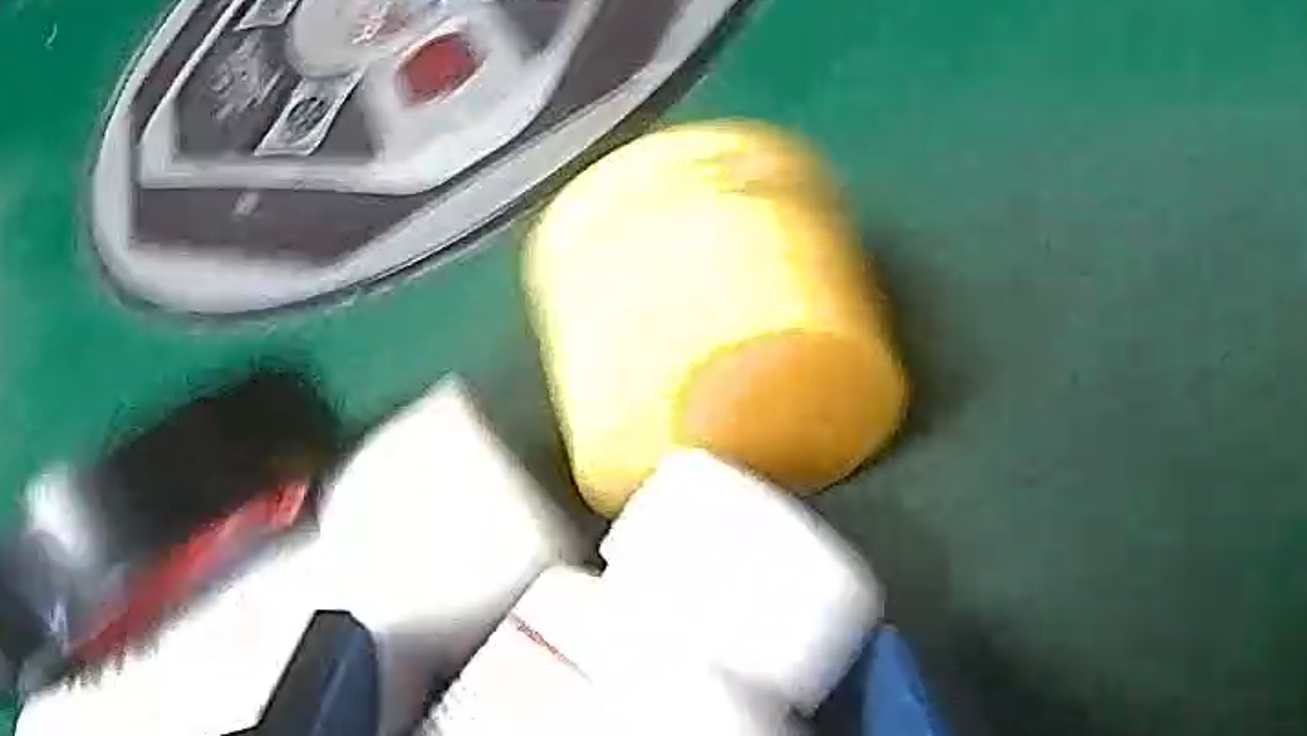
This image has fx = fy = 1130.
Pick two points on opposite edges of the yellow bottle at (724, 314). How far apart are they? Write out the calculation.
Physical size ≈ 4.1 cm
Edges: (540, 360), (876, 277)
Size in the image = √((876 - 540)² + (360 - 277)²) = 346 px
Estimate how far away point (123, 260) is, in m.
0.242
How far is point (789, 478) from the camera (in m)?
0.138
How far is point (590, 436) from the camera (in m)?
0.128
